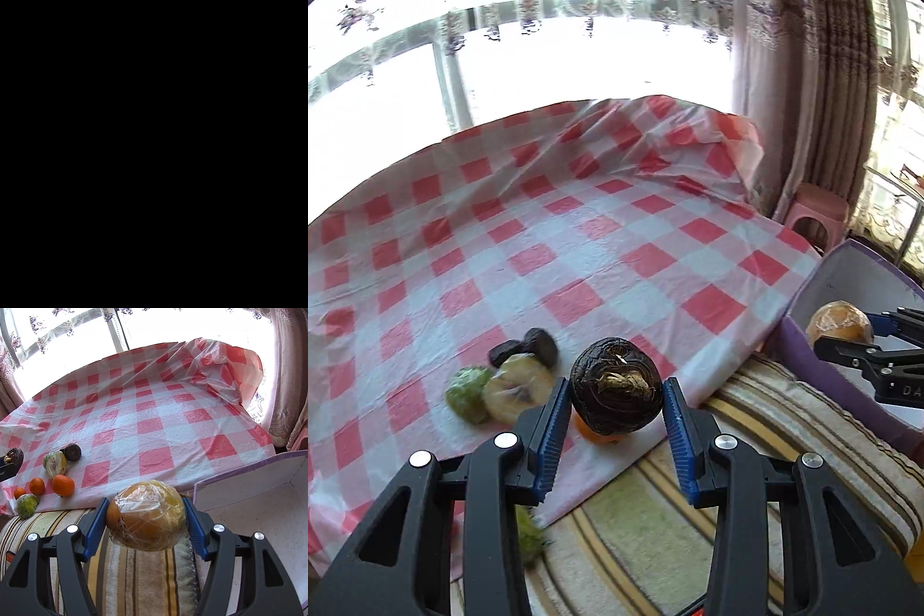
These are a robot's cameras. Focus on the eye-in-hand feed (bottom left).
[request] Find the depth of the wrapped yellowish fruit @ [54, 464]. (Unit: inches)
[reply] 10.4 inches from the camera.
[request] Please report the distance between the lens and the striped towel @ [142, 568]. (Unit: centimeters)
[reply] Its depth is about 12.8 centimeters.
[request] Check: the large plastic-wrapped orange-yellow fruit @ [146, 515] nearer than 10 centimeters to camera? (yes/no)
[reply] Yes
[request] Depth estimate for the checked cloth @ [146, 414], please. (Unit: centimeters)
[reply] Roughly 36.3 centimeters.
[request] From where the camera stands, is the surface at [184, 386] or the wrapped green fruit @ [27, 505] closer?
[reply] Should be the wrapped green fruit @ [27, 505].
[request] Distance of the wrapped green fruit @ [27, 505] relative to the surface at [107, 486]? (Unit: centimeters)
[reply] Best guess: 18.8 centimeters.
